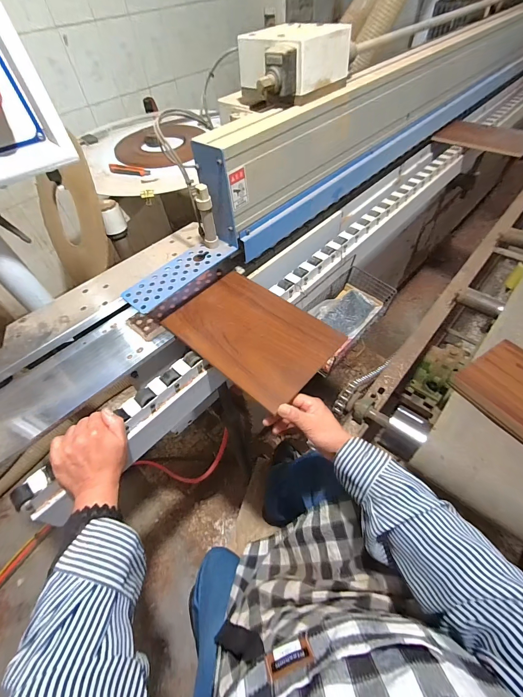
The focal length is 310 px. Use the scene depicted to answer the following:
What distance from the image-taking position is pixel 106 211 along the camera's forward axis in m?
0.941

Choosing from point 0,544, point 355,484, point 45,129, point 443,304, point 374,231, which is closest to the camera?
point 355,484

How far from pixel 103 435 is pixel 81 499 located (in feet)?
0.283

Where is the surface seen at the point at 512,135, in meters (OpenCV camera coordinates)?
(0.844, -0.716, 1.027)

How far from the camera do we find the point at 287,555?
604 millimetres

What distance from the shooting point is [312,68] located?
1.811ft

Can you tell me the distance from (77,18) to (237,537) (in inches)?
98.51

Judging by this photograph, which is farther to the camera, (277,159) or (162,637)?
(162,637)

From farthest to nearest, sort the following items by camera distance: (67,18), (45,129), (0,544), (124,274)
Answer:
(67,18), (0,544), (124,274), (45,129)

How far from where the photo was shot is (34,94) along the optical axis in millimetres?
454

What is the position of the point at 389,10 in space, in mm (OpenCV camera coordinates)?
(542, -1437, 1300)

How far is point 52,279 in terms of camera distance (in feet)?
6.712

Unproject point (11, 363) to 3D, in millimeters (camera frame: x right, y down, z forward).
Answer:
(-436, 25, 532)

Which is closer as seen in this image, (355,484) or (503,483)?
(355,484)

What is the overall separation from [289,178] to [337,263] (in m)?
0.211

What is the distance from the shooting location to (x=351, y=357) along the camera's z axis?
5.372 ft

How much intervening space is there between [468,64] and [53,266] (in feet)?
7.649

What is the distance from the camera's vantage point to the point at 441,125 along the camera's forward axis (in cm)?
106.8

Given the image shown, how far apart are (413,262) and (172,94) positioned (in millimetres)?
1896

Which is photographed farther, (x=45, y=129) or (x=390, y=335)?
(x=390, y=335)

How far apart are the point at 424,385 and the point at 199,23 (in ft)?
7.835

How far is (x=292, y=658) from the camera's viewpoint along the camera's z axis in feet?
0.916

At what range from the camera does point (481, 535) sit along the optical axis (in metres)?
0.353
